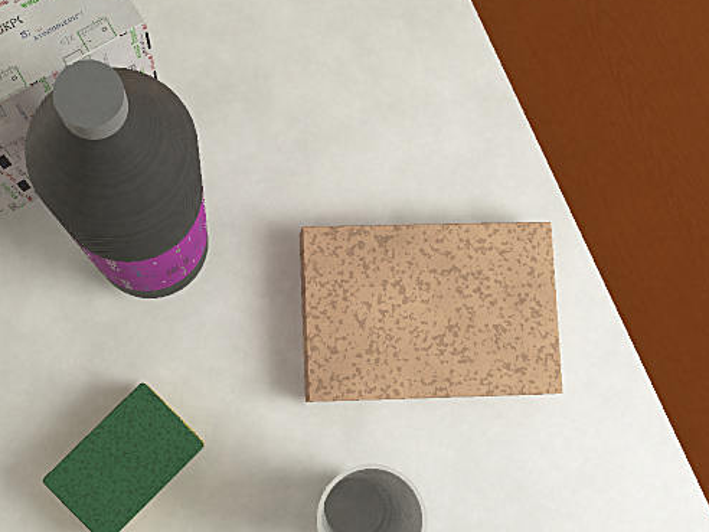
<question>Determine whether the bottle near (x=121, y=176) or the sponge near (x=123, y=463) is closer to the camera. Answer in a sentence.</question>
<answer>Of the bottle near (x=121, y=176) and the sponge near (x=123, y=463), the camera is closer to the bottle.</answer>
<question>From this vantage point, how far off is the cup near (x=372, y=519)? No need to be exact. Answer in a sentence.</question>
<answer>The cup near (x=372, y=519) appears at a camera distance of 66 centimeters.</answer>
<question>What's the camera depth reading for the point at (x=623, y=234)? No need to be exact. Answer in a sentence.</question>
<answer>From the lens, the point at (x=623, y=234) is about 125 centimeters away.</answer>
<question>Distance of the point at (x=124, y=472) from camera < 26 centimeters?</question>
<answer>no</answer>
